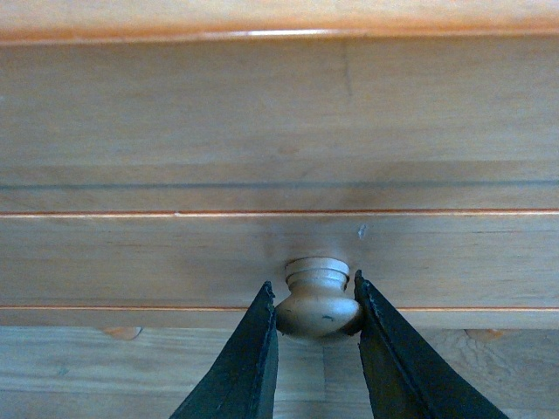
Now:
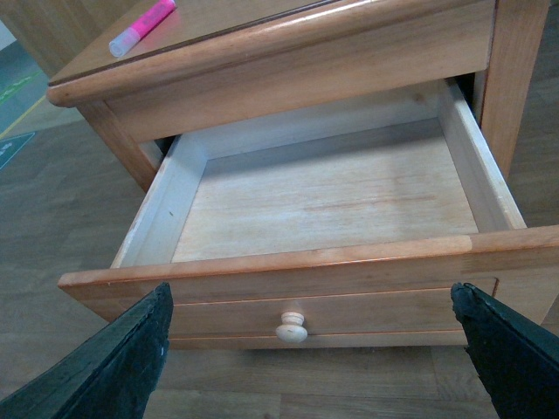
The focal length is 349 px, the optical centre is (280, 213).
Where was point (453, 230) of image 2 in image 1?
out of view
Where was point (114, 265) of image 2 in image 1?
out of view
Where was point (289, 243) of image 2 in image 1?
out of view
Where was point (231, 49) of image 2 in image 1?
out of view
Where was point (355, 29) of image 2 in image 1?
out of view
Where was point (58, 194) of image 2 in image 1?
out of view
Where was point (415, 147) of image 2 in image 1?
out of view
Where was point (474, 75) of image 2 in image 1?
out of view
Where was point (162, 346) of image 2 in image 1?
on the gripper
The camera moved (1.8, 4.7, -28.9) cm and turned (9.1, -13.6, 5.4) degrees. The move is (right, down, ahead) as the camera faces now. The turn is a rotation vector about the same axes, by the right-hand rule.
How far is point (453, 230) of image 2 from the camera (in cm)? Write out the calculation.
Match in image 1: out of view, so can't triangulate
Depth by eye ≈ 33.2 cm
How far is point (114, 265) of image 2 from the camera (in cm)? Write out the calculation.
Match in image 1: out of view, so can't triangulate
Depth by eye ≈ 32.8 cm
